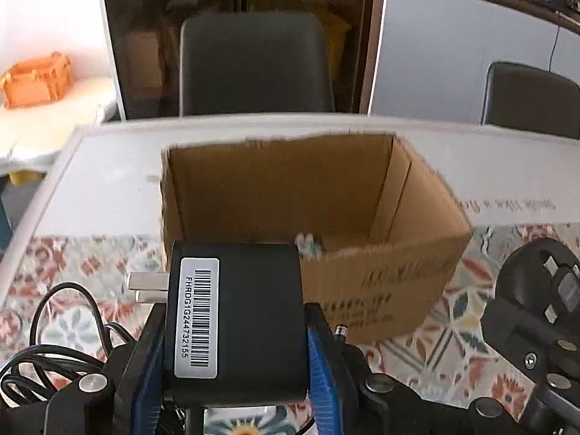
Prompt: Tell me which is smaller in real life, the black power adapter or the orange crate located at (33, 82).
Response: The black power adapter

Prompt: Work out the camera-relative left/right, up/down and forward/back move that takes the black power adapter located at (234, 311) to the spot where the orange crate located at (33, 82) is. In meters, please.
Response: 0.803 m to the left, 0.566 m up, 1.168 m forward

